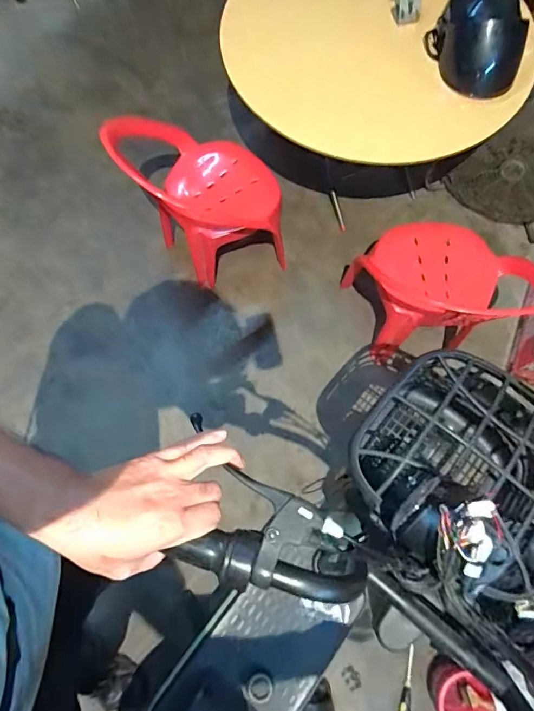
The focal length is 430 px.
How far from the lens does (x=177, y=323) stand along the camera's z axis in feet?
5.044

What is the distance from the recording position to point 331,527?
0.369 meters

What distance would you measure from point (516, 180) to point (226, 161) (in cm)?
96.0

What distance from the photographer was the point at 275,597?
998mm

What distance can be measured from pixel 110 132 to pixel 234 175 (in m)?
0.413

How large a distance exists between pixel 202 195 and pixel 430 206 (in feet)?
2.910

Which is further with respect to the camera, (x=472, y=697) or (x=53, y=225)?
(x=53, y=225)

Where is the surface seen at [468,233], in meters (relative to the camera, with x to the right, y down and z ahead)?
(0.598, -0.363, 1.288)

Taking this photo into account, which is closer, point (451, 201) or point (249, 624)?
point (249, 624)

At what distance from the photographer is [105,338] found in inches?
59.09

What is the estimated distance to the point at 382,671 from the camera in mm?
1194

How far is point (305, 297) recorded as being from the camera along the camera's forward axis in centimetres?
153.0

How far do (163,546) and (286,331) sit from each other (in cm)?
120.5

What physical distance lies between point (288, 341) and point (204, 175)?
0.602m

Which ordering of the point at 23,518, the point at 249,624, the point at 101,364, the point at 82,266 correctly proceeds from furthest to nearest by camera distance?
the point at 82,266, the point at 101,364, the point at 249,624, the point at 23,518

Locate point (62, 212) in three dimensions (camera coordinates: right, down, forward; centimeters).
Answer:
(-77.3, -54.2, 164.0)

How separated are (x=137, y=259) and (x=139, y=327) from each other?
266mm

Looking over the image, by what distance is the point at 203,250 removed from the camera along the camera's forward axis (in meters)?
1.392

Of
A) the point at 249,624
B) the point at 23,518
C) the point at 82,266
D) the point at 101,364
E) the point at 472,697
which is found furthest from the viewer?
the point at 82,266

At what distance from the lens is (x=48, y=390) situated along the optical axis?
4.818 ft

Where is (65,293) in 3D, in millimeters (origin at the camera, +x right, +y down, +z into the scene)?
(-746, -229, 1603)

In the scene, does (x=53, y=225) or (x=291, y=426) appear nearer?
(x=291, y=426)

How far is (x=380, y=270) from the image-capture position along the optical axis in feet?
3.988
